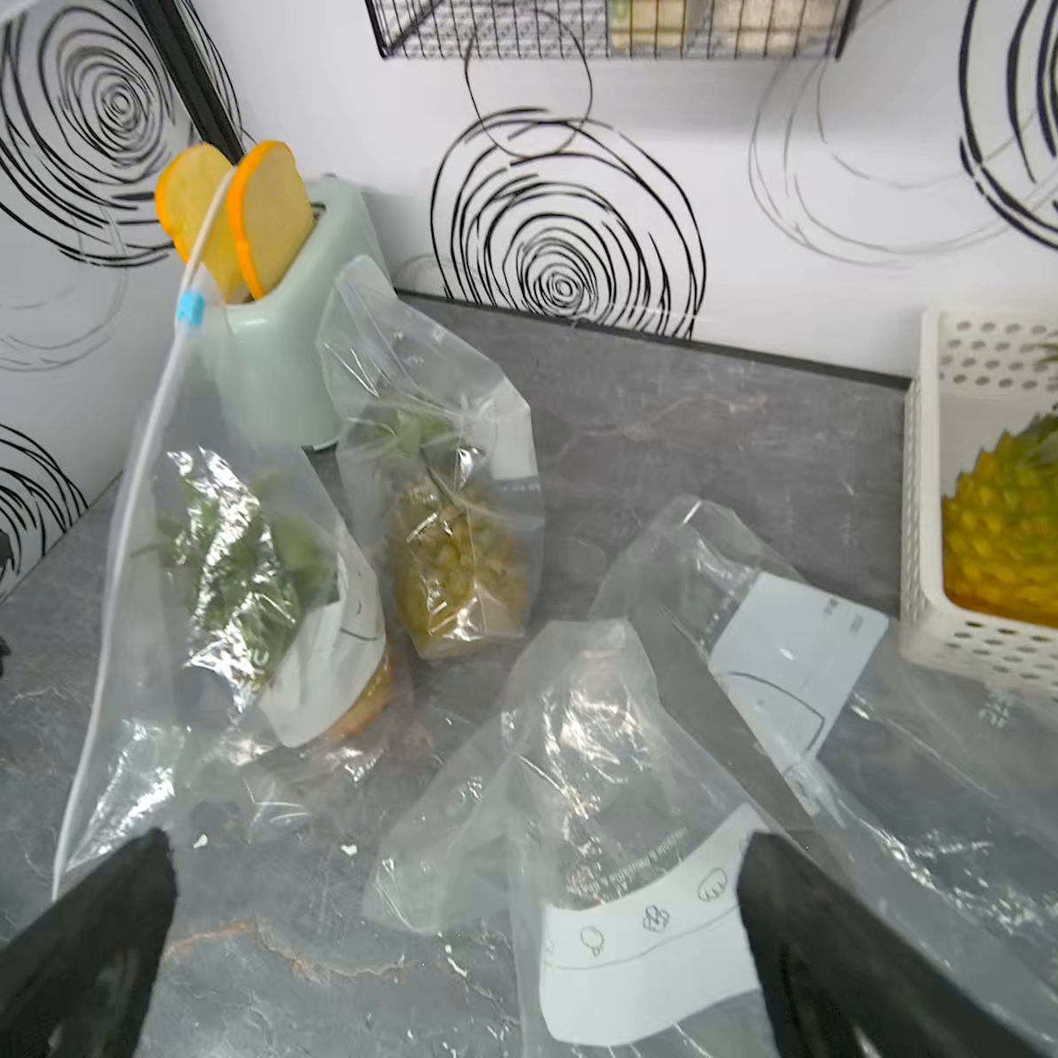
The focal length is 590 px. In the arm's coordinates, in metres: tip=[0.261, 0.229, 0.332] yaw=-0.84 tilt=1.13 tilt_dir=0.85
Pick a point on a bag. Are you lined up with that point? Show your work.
Bag: pixel (435, 446)
Going straight down, the gripper lands at: (574, 953)
Offset right in the image ≈ -0.069 m
Offset up in the image ≈ 0.284 m
Image right, in the arm's axes = (cos(yaw), sin(yaw)) = (cos(-0.84), sin(-0.84)) = (0.667, -0.745)
Image up, in the arm's axes = (-sin(yaw), cos(yaw)) = (0.745, 0.667)
Move = offset right × image right + offset up × image up = -0.069 × (0.667, -0.745) + 0.284 × (0.745, 0.667) = (0.166, 0.241) m
New position = tip + move = (0.261, 0.229) + (0.166, 0.241) = (0.427, 0.470) m
Distance to move = √(0.166² + 0.241²) = 0.293 m
Lined up (within 0.02 m)? 0.293 ≥ 0.02, so no
